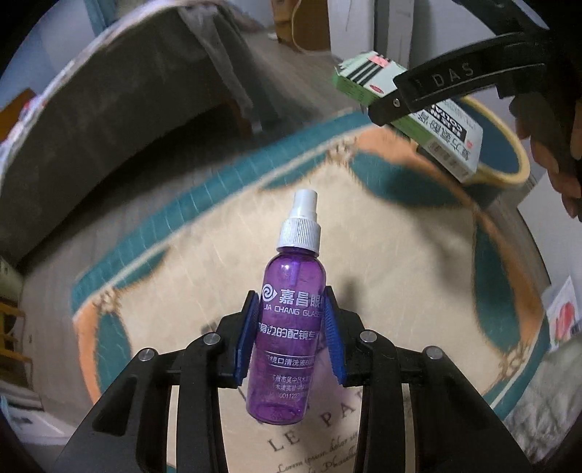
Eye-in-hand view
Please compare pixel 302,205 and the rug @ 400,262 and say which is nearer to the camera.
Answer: pixel 302,205
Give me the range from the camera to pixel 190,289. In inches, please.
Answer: 7.6 inches
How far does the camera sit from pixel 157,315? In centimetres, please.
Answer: 18.5 centimetres
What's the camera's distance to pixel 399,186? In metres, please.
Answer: 0.210 metres
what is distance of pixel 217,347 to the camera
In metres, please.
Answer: 0.070 metres
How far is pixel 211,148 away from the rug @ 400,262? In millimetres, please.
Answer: 665 millimetres
